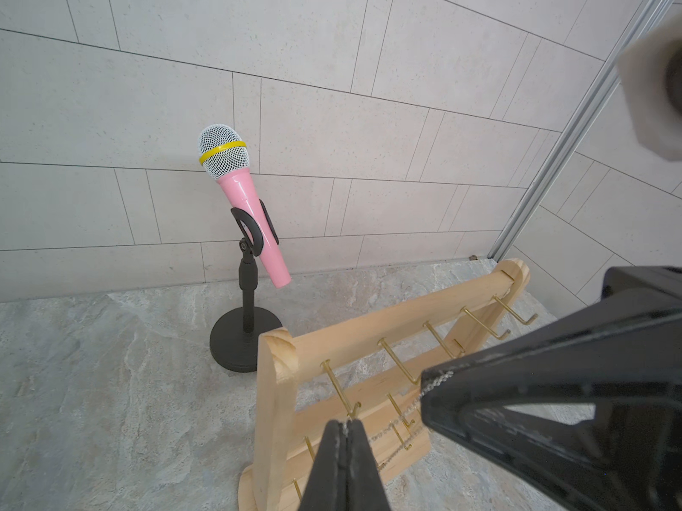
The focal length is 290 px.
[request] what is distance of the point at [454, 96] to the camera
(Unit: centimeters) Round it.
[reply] About 51 cm
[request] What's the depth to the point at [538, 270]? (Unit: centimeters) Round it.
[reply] About 73 cm
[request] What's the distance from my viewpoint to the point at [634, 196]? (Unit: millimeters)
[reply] About 564 mm
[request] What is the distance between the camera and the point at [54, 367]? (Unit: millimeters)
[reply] About 368 mm
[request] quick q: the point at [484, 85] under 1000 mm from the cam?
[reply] Yes
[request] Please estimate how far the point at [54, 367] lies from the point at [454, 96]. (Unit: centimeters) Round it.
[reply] About 71 cm
